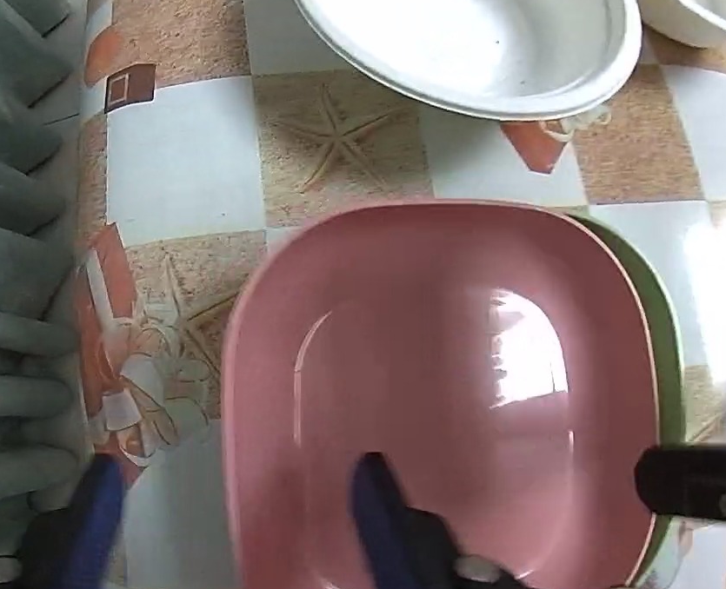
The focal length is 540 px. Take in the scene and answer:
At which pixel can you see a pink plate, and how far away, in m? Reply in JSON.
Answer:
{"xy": [431, 400], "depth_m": 0.174}

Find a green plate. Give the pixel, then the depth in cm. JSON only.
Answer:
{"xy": [662, 329], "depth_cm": 16.0}

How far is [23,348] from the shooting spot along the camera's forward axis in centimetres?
61.0

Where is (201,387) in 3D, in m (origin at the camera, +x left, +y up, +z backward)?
(0.056, -0.033, -0.179)

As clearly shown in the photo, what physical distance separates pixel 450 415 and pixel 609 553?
0.077 metres

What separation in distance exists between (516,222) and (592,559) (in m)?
0.116

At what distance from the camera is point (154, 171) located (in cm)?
19.2

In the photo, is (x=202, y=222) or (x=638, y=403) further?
(x=202, y=222)

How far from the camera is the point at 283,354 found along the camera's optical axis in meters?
0.168

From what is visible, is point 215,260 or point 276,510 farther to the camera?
point 215,260

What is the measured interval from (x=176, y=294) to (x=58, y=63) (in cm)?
84.5

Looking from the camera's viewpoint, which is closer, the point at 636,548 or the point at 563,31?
the point at 636,548

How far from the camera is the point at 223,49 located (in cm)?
20.2

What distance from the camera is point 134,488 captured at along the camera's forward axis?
0.172 m

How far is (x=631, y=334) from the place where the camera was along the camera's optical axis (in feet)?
0.534

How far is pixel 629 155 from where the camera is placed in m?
0.202

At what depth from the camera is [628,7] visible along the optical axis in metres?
0.168

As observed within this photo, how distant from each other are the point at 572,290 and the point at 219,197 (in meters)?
0.130

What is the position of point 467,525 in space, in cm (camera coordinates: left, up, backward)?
(-3.9, -7.7, -17.1)

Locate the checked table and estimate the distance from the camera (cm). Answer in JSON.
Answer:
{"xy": [178, 157], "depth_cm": 19.3}
